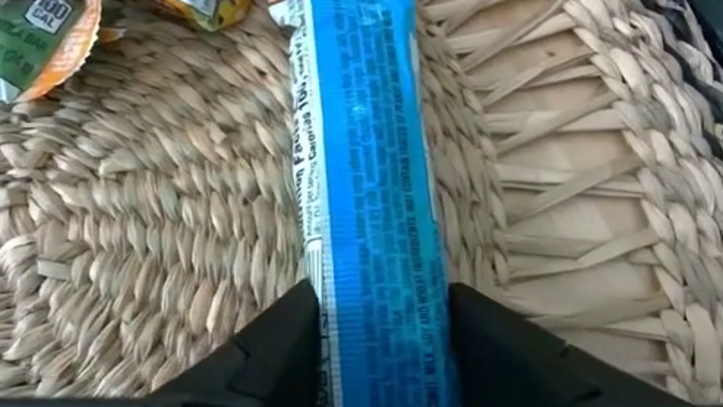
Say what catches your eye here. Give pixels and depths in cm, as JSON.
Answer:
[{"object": "basket", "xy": [98, 252], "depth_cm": 11.6}, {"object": "bars", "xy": [368, 236], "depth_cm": 9.6}]

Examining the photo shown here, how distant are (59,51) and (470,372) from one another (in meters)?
0.12

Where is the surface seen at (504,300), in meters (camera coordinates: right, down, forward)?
(0.034, 0.023, 0.114)

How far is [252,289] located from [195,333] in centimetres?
1.7

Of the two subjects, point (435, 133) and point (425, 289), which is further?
point (435, 133)

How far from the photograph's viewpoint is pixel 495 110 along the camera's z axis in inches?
5.08

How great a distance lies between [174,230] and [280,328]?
5.4 cm

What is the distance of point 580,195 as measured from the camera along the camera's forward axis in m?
0.12

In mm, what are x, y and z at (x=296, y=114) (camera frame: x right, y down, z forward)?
(-15, -20, 110)

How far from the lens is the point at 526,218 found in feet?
0.39

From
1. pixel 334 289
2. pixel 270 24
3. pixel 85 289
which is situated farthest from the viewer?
pixel 270 24

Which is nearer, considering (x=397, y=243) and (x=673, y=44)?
(x=397, y=243)

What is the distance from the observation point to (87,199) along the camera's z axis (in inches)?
4.70

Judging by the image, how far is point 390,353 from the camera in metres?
0.09

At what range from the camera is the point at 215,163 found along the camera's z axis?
0.405ft

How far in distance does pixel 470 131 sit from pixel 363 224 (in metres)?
0.05

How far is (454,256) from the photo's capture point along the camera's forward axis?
115 millimetres

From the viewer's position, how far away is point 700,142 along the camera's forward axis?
121mm
